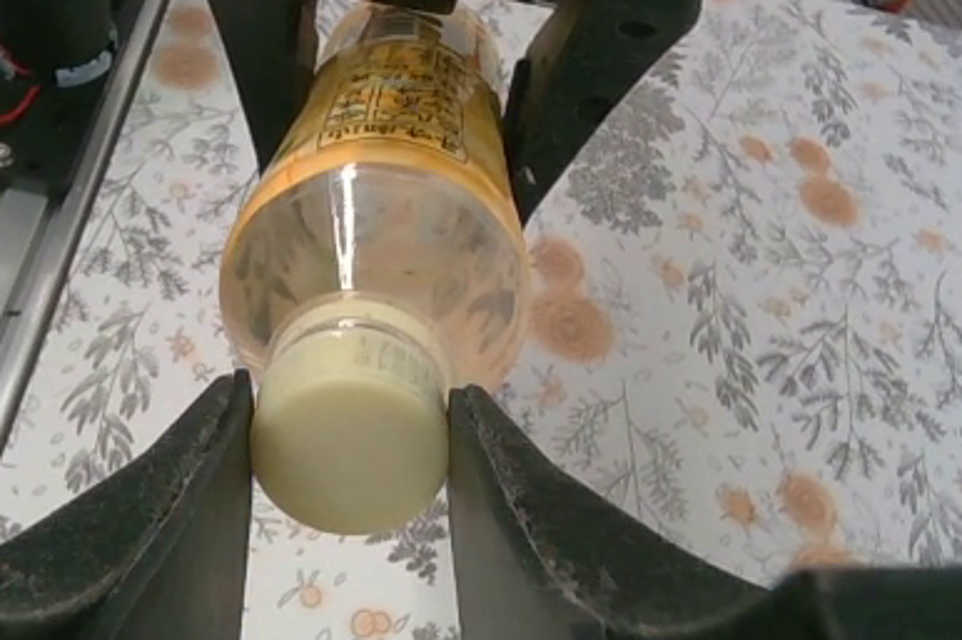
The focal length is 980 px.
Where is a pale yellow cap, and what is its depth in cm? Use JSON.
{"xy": [350, 419], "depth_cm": 13.7}
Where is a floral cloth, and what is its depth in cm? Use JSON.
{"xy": [843, 327], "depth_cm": 55.1}
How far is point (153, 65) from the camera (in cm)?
57.2
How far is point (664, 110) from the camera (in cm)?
63.5
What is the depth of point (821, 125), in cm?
65.8
